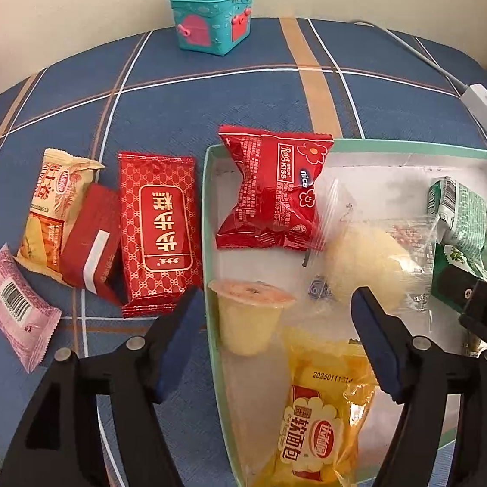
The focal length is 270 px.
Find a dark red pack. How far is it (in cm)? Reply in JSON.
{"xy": [273, 212], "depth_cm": 14.6}
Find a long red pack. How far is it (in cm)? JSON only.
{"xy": [161, 239], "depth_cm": 15.4}
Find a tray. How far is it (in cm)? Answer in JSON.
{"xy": [388, 177], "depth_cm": 20.9}
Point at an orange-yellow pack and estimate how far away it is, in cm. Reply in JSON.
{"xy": [333, 379], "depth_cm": 10.5}
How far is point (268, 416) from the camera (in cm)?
13.5
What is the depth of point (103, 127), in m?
0.205
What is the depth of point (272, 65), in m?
0.249
